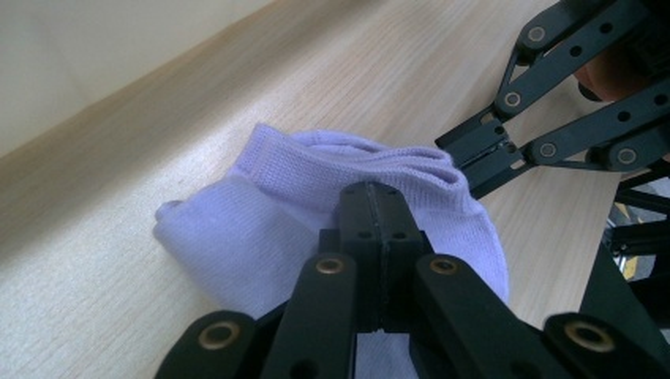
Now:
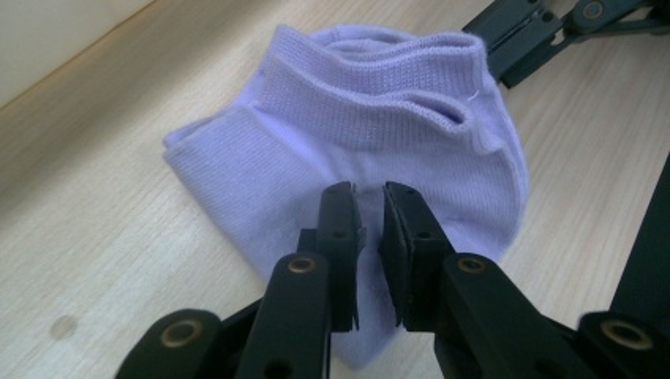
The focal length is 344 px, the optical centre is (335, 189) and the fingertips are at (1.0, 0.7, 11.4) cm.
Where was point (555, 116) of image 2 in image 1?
[508, 214]
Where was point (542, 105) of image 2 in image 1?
[497, 205]
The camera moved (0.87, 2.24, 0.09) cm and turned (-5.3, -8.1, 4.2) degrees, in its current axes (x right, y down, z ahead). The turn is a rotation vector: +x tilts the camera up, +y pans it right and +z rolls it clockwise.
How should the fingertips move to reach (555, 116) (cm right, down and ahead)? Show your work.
Same point in image 1: (508, 214)
Lens distortion: small
Without the rotation = (508, 214) rotated by (5.3, 8.1, -4.2) degrees = (574, 167)
Disparity in y = 167 - 116 = 51 px
Pixels from centre = 167 - 189 = -22 px
Depth = (focal length * move down - pixels from centre * move ahead) / disparity = (344 * 2.24 - (-22) * 0.09) / 51 = (770.56 - (-1.98)) / 51 = 772.54 / 51 = 15.1 cm
Right of the camera = (x - centre x) * depth / focal length = (555 - 335) * 15.1 / 344 = 9.7 cm
Down from the camera = (y - centre y) * depth / focal length = (116 - 189) * 15.1 / 344 = -3.2 cm
From the fingertips = (right, down, depth) - fingertips = (9.7, -3.2, 15.1) - (1.0, 0.7, 11.4) = (8.7, -3.9, 3.7) cm
Would the fingertips close on that exact spot? no
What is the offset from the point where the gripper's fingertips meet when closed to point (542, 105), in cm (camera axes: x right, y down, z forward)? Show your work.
Same point in image 1: (497, 205)
Lens distortion: small
Without the rotation = (497, 205) rotated by (5.3, 8.1, -4.2) degrees = (561, 158)
Disparity in y = 158 - 105 = 53 px
Pixels from centre = 158 - 189 = -31 px
Depth = (focal length * move down - pixels from centre * move ahead) / disparity = (344 * 2.24 - (-31) * 0.09) / 53 = (770.56 - (-2.79)) / 53 = 773.35 / 53 = 14.6 cm
Right of the camera = (x - centre x) * depth / focal length = (542 - 335) * 14.6 / 344 = 8.8 cm
Down from the camera = (y - centre y) * depth / focal length = (105 - 189) * 14.6 / 344 = -3.6 cm
From the fingertips = (right, down, depth) - fingertips = (8.8, -3.6, 14.6) - (1.0, 0.7, 11.4) = (7.8, -4.3, 3.2) cm
Would the fingertips close on that exact spot? no
